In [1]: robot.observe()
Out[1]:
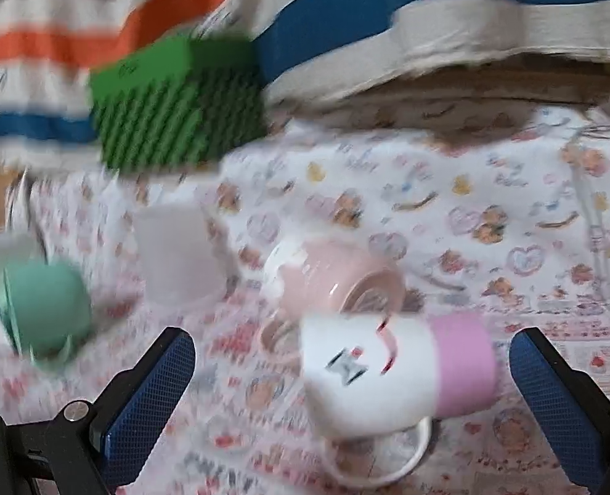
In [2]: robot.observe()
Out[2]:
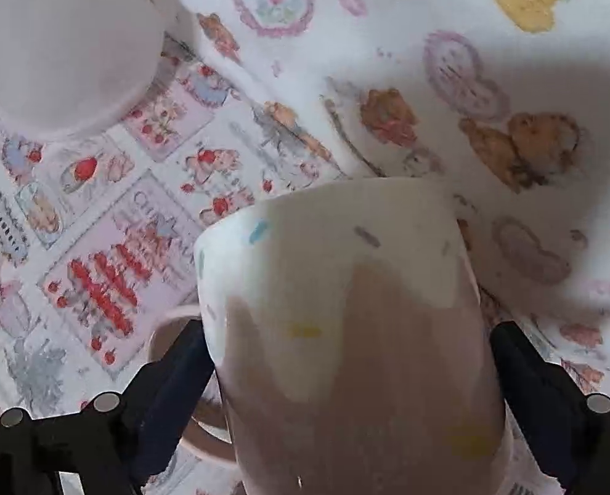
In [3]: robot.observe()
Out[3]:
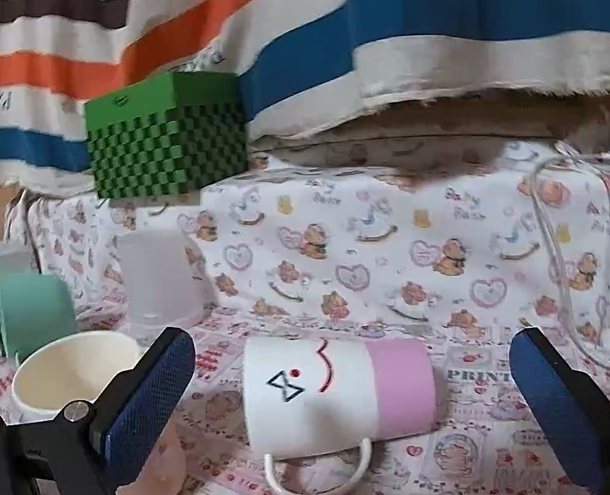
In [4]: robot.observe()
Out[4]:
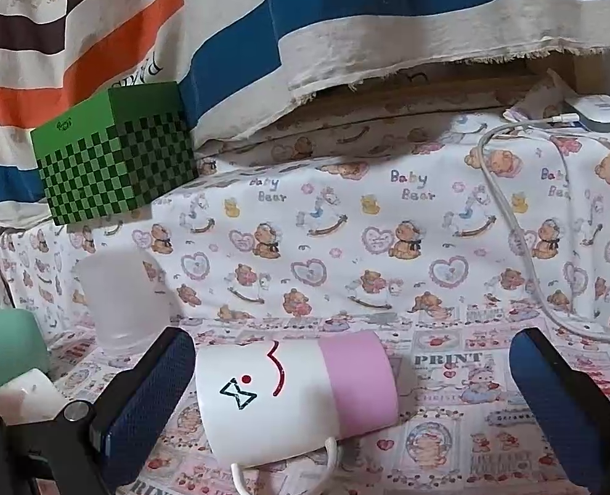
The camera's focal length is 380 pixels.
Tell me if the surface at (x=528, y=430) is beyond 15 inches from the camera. no
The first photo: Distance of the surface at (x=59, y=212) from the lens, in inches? 21.6
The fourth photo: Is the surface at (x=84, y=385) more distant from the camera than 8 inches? yes
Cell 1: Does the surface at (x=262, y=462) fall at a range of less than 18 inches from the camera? yes
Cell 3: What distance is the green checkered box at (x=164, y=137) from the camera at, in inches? 14.9
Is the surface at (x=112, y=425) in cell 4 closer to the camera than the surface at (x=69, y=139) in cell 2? yes
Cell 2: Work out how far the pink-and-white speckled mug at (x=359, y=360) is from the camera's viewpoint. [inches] 3.0
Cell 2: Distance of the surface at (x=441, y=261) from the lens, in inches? 3.4
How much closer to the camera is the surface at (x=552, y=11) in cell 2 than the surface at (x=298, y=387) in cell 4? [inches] 5.4
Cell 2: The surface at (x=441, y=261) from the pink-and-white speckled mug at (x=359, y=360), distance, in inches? 1.2
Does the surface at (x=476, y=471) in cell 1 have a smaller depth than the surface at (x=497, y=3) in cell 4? yes
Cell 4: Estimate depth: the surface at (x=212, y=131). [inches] 15.9
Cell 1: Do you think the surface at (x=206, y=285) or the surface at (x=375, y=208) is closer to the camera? surface at (x=375, y=208)
